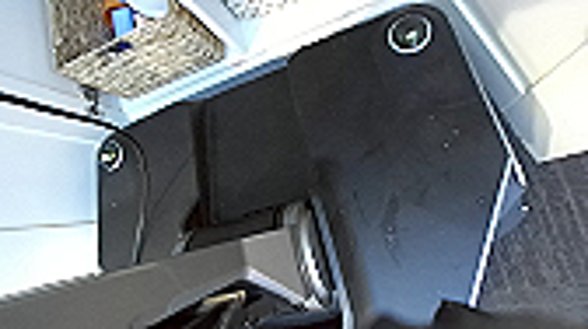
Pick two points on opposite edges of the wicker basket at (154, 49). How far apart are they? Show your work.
Actual size ≈ 36.0 cm
Endpoints: (54, 49), (222, 49)
Apparent size = 222 − 54 = 168 px
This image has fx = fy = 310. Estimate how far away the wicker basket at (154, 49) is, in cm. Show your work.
Depth = focal length × actual size / apparent size = 310 × 36.0 / 168 = 66.4 cm
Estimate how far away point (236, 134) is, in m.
0.526
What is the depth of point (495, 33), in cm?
45.1
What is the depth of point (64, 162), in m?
0.631
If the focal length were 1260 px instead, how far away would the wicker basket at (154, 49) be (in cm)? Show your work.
Depth = focal length × actual size / apparent size = 1260 × 36.0 / 168 = 270.0 cm
